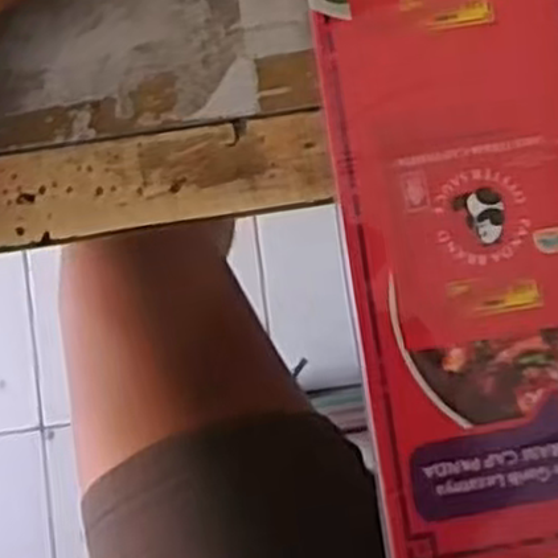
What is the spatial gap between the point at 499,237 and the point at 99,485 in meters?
0.378

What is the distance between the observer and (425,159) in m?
0.343

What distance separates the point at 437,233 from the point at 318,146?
0.056 metres

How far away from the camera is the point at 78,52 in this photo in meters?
0.345

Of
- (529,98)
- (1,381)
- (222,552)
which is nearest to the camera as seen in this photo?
(529,98)

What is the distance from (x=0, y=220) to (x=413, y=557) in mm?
194

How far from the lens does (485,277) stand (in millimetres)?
345

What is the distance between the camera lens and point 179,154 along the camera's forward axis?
353mm

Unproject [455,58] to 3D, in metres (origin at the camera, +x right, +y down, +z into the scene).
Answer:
(0.067, -0.083, 0.343)

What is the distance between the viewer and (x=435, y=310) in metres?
0.346

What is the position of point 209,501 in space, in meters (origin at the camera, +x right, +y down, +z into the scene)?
(-0.043, 0.139, 0.629)

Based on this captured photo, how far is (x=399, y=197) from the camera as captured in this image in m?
0.344

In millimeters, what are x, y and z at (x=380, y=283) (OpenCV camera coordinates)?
(37, 1, 345)

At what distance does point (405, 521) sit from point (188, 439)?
0.301 metres

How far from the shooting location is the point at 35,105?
347 millimetres

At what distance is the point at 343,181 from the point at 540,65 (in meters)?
0.087

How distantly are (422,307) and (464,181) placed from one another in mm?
49

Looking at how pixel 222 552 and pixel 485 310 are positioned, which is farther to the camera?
pixel 222 552

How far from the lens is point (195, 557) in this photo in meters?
0.623

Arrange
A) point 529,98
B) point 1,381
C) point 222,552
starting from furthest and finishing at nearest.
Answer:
point 1,381, point 222,552, point 529,98

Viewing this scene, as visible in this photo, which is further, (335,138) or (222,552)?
(222,552)

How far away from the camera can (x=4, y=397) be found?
1.316 metres

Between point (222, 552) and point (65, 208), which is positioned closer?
point (65, 208)
